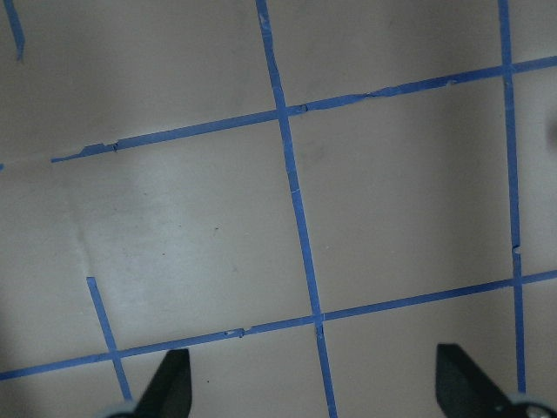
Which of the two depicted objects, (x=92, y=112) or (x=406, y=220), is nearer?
(x=92, y=112)

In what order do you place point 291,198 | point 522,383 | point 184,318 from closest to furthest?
point 291,198 < point 184,318 < point 522,383

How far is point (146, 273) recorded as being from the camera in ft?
1.518

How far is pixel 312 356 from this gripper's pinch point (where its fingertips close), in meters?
0.355

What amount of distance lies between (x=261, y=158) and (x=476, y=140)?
233 mm

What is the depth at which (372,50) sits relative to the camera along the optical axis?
1.354 ft

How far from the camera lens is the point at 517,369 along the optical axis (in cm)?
50.3

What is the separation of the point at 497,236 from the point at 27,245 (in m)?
0.531

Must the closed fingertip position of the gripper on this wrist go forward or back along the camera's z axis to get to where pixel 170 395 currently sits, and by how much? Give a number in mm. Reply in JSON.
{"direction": "back", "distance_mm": 40}

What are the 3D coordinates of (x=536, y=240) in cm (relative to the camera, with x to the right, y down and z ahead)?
(29.5, 3.7, 46.4)

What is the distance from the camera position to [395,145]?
0.436 metres

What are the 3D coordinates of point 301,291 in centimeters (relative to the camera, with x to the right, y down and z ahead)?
(2.5, 9.6, 47.2)

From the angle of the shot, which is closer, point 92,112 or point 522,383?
point 92,112

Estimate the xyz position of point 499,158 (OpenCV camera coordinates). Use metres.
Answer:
(0.239, -0.055, 0.441)

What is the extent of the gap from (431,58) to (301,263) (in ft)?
0.846

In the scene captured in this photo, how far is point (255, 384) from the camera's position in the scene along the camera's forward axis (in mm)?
500

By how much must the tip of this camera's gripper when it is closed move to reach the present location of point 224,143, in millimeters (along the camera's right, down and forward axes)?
(-72, -128, 271)

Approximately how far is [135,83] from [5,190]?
0.186 m

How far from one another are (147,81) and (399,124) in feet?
0.876

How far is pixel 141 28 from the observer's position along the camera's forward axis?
403 millimetres

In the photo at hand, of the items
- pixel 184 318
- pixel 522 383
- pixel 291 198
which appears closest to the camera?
pixel 291 198

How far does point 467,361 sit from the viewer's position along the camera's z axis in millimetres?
129

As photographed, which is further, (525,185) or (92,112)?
(525,185)

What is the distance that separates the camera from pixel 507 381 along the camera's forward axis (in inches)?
19.96

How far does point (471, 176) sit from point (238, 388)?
0.372m

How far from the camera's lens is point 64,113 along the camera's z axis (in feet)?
1.379

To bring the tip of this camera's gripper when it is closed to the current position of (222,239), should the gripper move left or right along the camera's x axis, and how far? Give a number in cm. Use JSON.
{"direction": "left", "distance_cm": 7.7}
